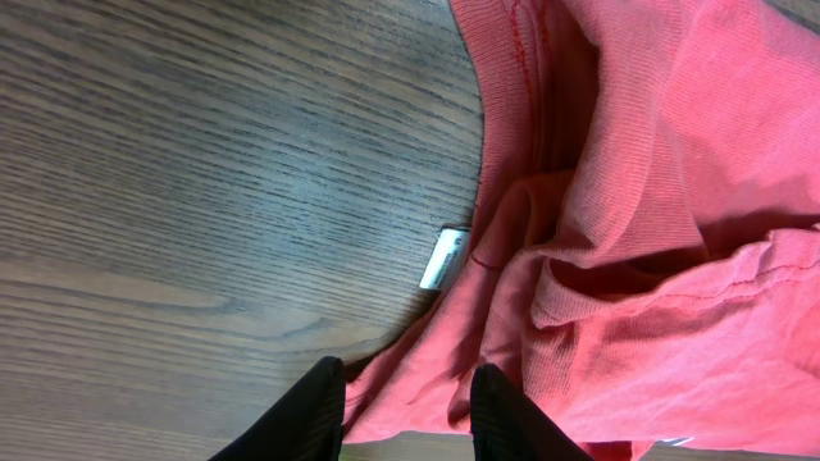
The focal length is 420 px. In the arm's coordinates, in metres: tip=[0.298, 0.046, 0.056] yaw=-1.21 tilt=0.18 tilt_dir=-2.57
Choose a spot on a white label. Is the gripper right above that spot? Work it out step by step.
White label: at (449, 255)
Where the gripper would land: (402, 215)
Gap right in the picture ≈ 0.019 m
Gap up in the picture ≈ -0.019 m
Picture right, in the arm's axes = (cos(yaw), sin(yaw)) = (cos(-1.21), sin(-1.21)) = (0.353, -0.936)
Picture up, in the arm's axes = (-sin(yaw), cos(yaw)) = (0.936, 0.353)
Move = gap right × picture right + gap up × picture up = 0.019 × (0.353, -0.936) + (-0.019) × (0.936, 0.353) = (-0.011, -0.024) m
Goal = tip + move = (0.298, 0.046) + (-0.011, -0.024) = (0.287, 0.022) m
Distance to move = √((-0.011)² + (-0.024)²) = 0.026 m
Lined up (within 0.02 m)? 0.026 ≥ 0.02, so no
